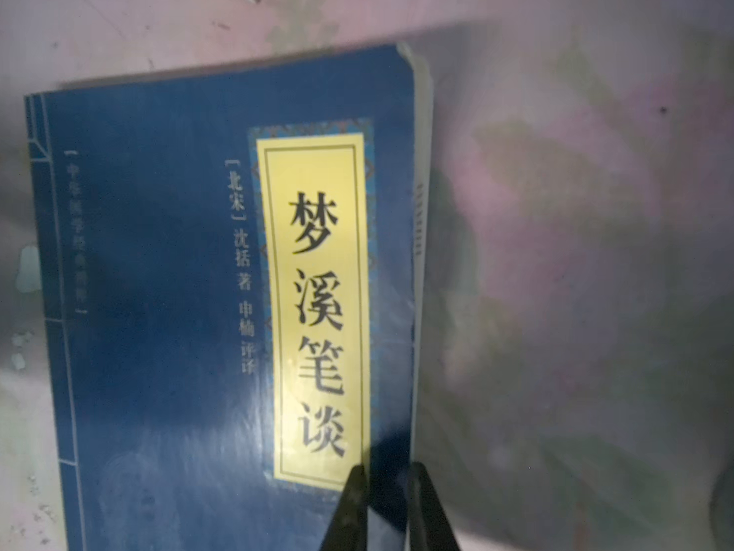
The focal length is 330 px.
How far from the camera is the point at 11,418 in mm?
145

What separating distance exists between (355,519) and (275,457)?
0.118 ft

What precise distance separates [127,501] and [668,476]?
16.7 cm

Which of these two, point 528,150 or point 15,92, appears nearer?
point 528,150

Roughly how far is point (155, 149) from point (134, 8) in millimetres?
50

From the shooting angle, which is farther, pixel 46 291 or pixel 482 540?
pixel 46 291

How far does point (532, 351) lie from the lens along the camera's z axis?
88 millimetres

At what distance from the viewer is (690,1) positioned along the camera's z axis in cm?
7.2

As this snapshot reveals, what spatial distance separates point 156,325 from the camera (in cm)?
10.5

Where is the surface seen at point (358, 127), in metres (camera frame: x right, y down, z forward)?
(-0.002, -0.032, 0.079)

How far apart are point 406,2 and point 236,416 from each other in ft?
0.382

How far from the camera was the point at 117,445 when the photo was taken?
0.116m

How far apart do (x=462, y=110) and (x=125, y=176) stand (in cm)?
9.8

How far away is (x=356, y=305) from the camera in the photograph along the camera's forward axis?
8.4 cm

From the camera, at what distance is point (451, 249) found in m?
0.091

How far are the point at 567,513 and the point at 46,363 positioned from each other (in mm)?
191

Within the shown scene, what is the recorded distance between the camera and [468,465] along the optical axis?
0.095 meters

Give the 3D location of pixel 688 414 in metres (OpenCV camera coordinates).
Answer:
(0.079, 0.032, 0.079)

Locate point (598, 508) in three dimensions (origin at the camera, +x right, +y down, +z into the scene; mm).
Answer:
(62, 58, 87)

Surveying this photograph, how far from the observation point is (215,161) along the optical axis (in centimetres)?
9.1
